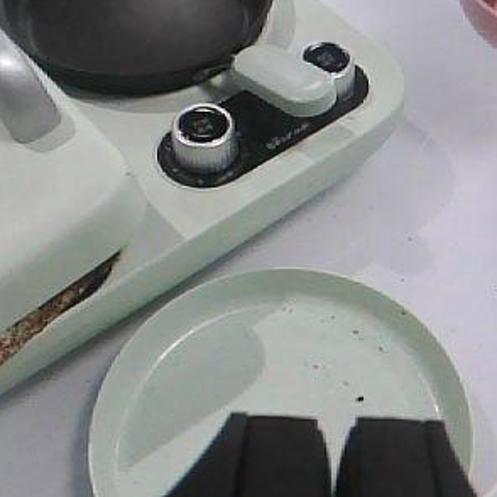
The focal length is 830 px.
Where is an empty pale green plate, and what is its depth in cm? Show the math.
Location: (271, 360)
Edge pixels: (90, 423), (442, 347)
Size in the image = √((442 − 90)² + (423 − 347)²) = 360 px
Real size ≈ 18.1 cm
Distance = focal length × real size / size in the image = 830 × 18.1 / 360 = 41.7 cm
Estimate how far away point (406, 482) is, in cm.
9.9
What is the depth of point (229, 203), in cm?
42.9
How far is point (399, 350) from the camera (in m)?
0.447
